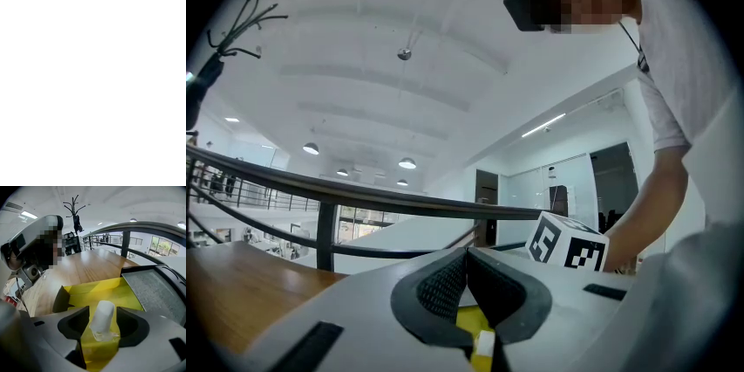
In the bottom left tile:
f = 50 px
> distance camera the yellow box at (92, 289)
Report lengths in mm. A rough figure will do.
173
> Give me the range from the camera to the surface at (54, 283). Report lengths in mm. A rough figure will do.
271
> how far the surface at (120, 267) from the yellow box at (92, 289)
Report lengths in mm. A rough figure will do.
211
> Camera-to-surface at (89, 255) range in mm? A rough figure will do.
523
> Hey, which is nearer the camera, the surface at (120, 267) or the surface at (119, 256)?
surface at (120, 267)
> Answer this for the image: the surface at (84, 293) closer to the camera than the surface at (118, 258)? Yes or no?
Yes.
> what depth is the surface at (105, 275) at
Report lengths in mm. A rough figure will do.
250
